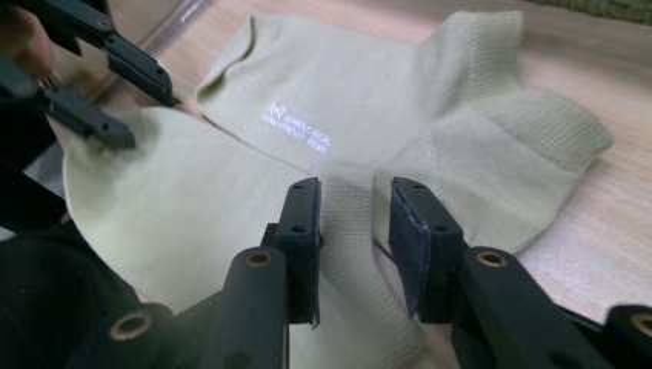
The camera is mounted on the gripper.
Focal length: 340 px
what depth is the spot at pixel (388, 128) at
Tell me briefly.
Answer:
Roughly 11.9 cm.
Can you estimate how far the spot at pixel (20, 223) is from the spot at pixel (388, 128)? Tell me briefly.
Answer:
Straight line: 50.3 cm.
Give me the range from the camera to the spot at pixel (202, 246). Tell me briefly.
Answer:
14.3 cm from the camera.
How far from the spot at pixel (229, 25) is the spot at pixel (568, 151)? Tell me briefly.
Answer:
Around 19.7 cm, point to point.
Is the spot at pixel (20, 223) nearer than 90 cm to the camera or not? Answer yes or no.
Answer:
yes
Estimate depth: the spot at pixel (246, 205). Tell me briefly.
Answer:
It's 14.0 cm away.
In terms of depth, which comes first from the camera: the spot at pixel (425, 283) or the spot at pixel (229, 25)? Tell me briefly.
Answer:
The nearer one is the spot at pixel (425, 283).
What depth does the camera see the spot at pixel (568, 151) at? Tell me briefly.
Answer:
Approximately 8.7 cm.
